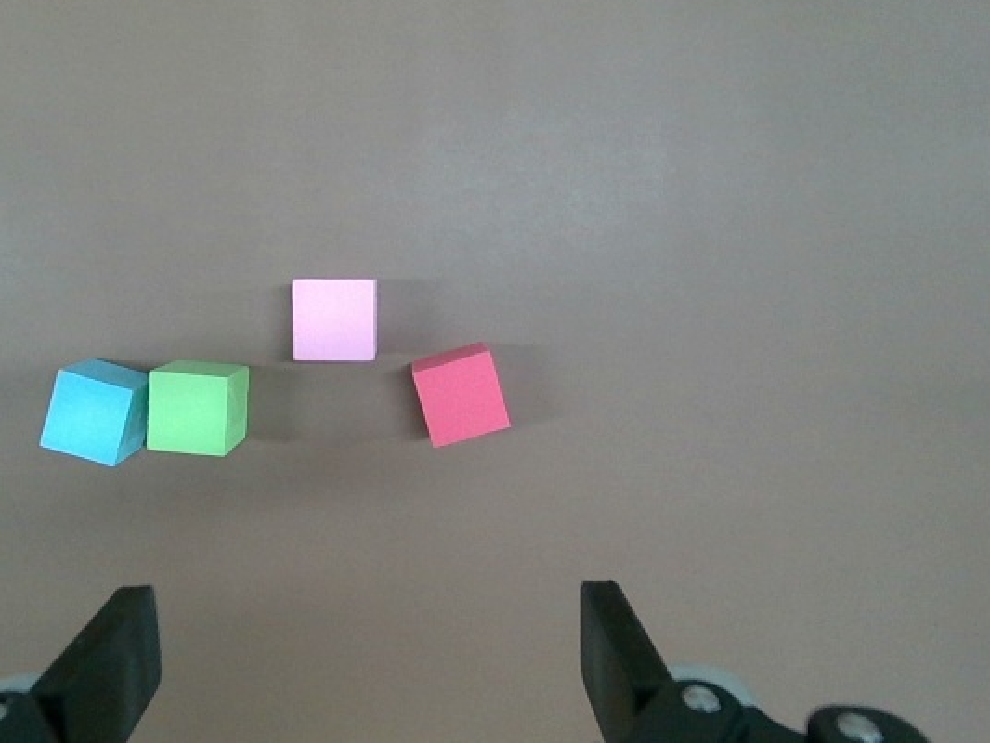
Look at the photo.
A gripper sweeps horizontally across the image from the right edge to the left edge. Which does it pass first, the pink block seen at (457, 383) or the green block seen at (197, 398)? The pink block.
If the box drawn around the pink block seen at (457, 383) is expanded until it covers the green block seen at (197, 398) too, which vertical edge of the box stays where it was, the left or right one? Right.
